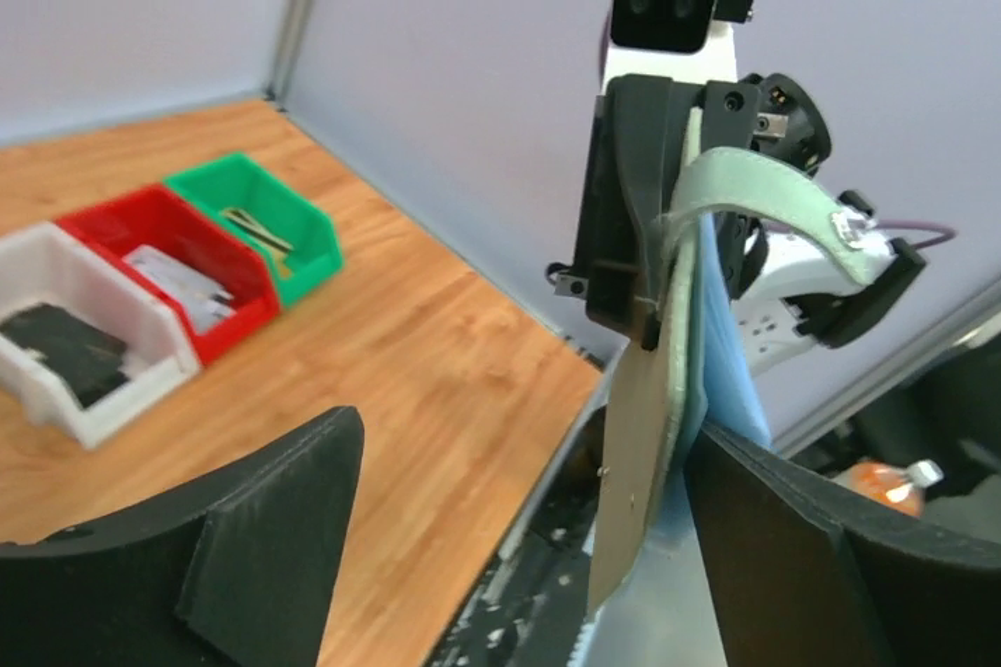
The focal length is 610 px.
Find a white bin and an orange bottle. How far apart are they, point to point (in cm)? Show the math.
White bin: at (32, 266), depth ≈ 54.3 cm
Orange bottle: at (888, 484), depth ≈ 82.6 cm
Gap across the image ≈ 98.5 cm
Depth gap = 82.6 - 54.3 = 28.3 cm
Straight-line distance = √(gap across the image² + depth gap²) = √(98.5² + 28.3²) = 102.5 cm
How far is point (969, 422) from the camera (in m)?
2.256
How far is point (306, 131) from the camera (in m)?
1.038
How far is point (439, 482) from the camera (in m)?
0.664
